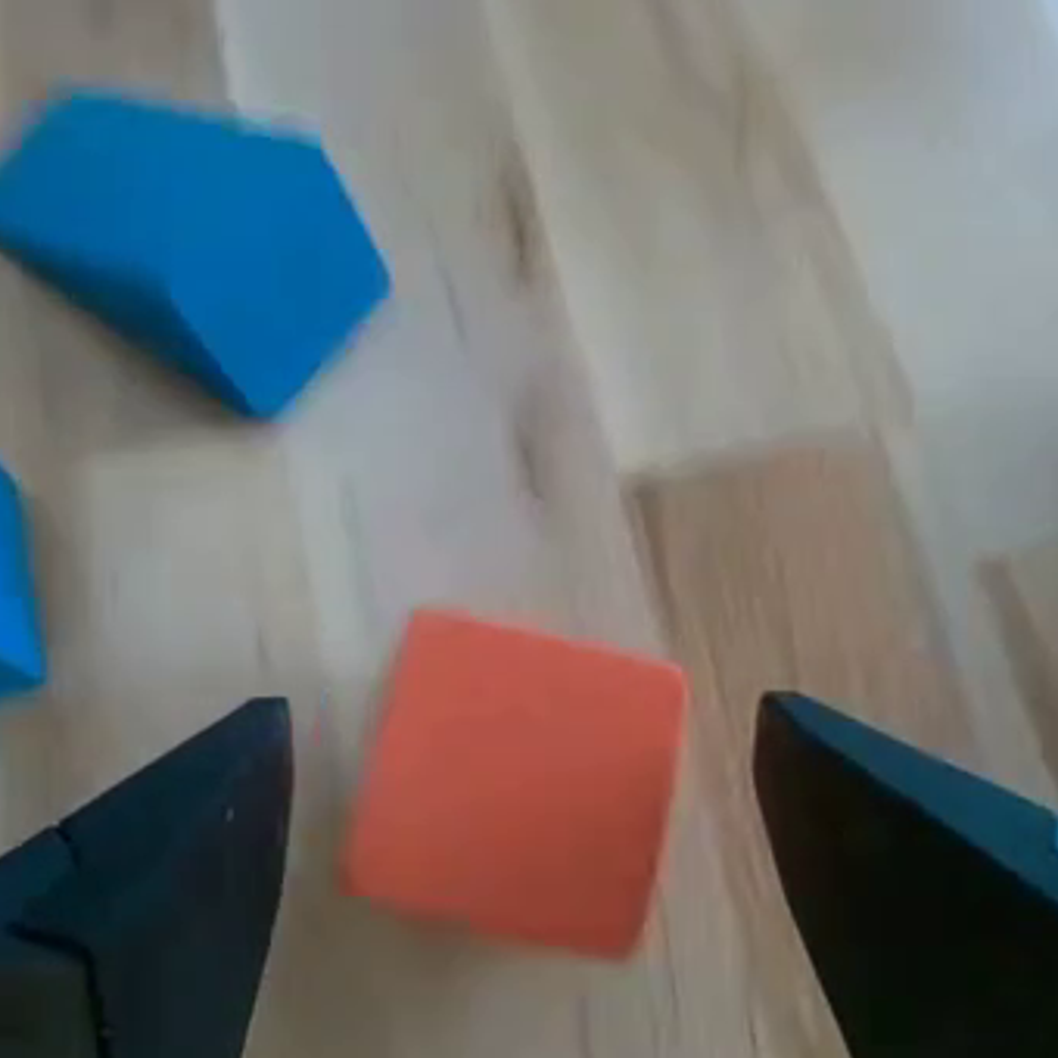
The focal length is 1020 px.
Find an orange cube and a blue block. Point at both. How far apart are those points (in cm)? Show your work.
Orange cube: pixel (521, 782), depth ≈ 9.9 cm
Blue block: pixel (175, 213), depth ≈ 13.2 cm
Gap in the image plane ≈ 7.9 cm
Depth gap = 13.2 − 9.9 = 3.3 cm
Straight-line distance = √(gap in the image plane² + depth gap²) = √(7.9² + 3.3²) = 8.6 cm
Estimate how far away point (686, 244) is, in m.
0.15
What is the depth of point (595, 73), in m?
0.16
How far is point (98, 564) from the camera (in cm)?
13.9
